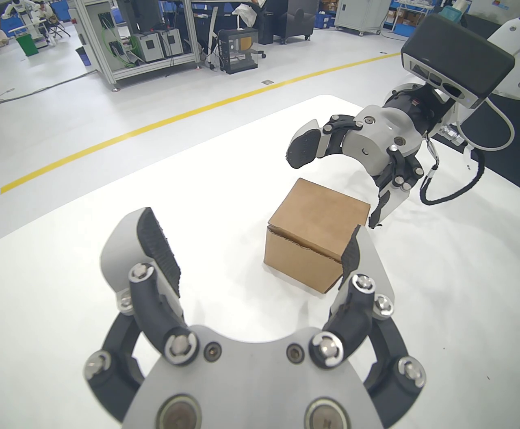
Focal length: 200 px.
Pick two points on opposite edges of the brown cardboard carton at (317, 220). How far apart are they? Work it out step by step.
True size ~ 10.9 cm
Edges: (291, 276), (332, 190)
Size in the image = sqrt((332 - 291)**2 + (276 - 190)**2) = 95 px
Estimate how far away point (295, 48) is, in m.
3.264
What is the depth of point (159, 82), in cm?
234.8
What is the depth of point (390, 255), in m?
0.253
